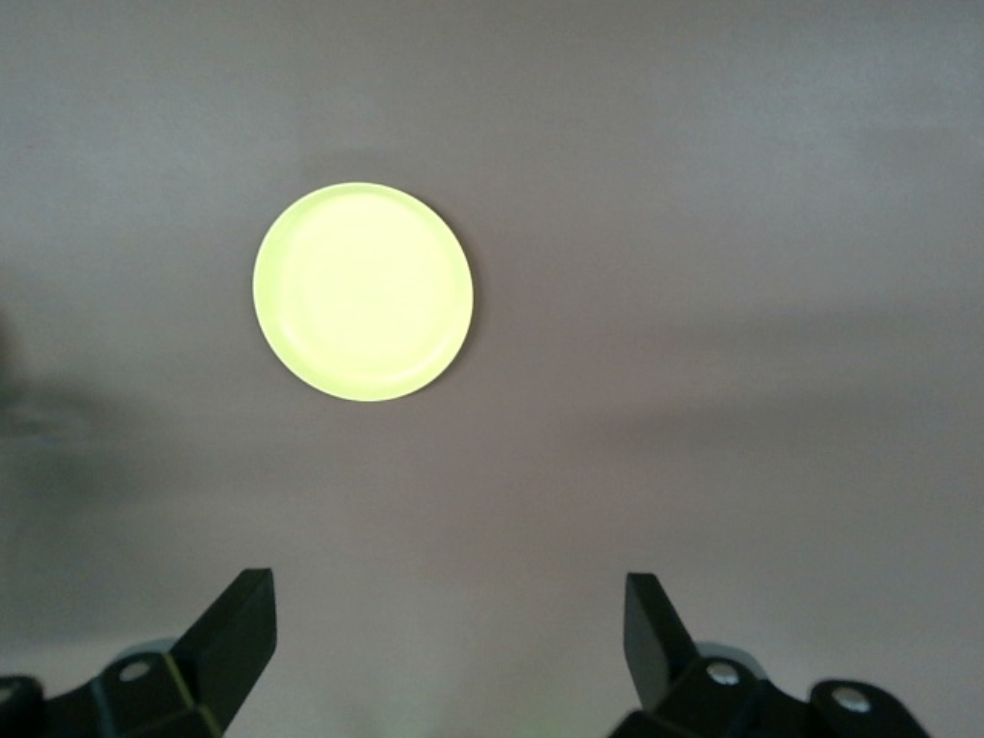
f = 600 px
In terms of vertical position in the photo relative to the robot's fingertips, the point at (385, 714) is further down.
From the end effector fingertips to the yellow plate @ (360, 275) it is 0.385 m.
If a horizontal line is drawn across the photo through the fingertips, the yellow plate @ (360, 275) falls above it.
